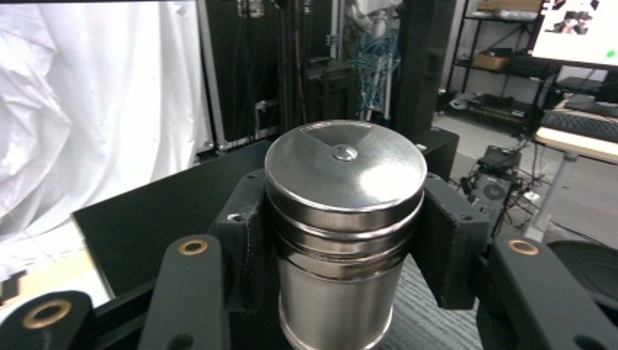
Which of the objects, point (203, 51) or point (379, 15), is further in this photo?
point (379, 15)

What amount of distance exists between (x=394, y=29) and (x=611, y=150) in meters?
1.577

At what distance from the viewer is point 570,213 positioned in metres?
1.620

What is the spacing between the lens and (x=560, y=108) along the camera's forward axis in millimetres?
1162

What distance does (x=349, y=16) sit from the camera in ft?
7.752

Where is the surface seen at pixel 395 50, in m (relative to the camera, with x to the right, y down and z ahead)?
(0.596, -0.850, 2.169)

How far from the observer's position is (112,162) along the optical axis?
157.5 cm

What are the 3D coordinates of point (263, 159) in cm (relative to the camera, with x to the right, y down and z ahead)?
(-4.8, -1.5, 33.3)

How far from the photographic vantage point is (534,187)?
1665 mm

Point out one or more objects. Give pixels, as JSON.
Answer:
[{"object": "canister", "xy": [344, 225]}]

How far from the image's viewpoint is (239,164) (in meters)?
0.324

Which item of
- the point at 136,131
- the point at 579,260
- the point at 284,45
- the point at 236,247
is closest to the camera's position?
the point at 236,247

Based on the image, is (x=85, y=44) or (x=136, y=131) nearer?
(x=85, y=44)

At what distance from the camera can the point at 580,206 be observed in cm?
167.3

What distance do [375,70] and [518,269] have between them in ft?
7.345

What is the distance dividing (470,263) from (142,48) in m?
1.743

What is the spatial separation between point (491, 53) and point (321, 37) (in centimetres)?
137.1

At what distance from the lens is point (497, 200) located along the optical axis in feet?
4.620
